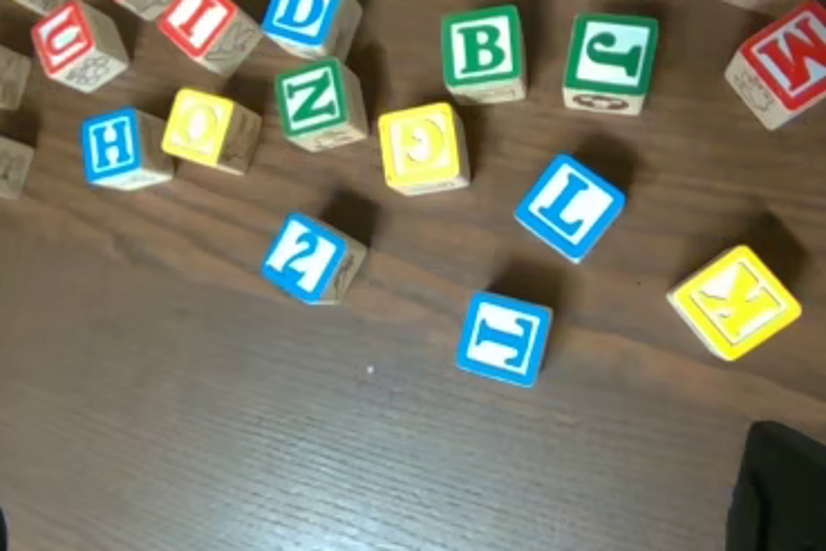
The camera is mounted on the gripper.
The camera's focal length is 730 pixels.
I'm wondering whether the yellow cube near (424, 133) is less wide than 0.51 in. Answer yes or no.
No

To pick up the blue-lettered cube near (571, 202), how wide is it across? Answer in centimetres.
2.9 cm

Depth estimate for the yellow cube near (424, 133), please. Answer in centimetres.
29.0 cm

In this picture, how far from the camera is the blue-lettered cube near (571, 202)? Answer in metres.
0.271 m

